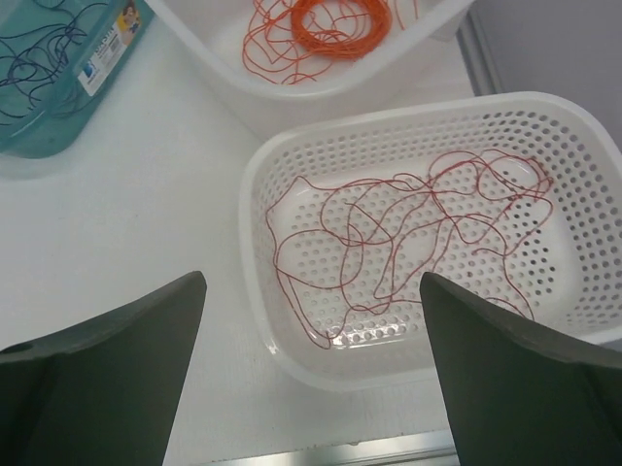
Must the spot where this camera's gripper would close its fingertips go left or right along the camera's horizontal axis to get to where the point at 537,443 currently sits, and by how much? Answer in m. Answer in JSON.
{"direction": "right", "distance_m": 0.045}

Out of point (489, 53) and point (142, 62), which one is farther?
point (489, 53)

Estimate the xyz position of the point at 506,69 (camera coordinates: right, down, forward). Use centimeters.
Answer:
(26.5, -23.0, 51.1)

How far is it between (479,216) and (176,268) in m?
0.338

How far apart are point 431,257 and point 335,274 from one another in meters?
0.105

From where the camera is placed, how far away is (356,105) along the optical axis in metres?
0.364

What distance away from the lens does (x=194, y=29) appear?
0.456 m

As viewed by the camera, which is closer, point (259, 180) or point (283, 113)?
point (283, 113)

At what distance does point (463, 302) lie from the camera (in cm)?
10.8

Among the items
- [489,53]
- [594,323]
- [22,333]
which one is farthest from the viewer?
[489,53]

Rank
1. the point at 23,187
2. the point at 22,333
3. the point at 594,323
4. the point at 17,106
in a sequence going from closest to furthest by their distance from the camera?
the point at 594,323, the point at 22,333, the point at 23,187, the point at 17,106

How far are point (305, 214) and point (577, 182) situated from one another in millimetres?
285

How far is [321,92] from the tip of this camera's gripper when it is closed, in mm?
203

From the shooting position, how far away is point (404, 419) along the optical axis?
1.199 ft

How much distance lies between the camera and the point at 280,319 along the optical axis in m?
0.350

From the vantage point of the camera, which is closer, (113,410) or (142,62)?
(113,410)

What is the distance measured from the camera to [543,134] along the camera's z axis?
0.399 meters

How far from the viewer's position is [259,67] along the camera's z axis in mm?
486

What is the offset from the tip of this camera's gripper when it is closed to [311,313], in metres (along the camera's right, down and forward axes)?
(0.001, 0.060, 0.241)

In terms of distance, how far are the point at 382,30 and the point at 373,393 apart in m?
0.447

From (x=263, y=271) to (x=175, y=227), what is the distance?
14.1cm

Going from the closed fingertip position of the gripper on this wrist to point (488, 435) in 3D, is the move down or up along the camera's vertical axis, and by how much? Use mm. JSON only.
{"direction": "down", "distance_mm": 30}

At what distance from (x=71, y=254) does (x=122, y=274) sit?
65 mm

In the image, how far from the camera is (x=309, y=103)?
311 millimetres

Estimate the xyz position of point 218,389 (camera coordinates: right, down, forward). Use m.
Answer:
(-0.093, 0.150, 0.373)

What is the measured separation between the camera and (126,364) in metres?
0.088

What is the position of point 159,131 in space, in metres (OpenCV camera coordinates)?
(-0.186, -0.131, 0.462)
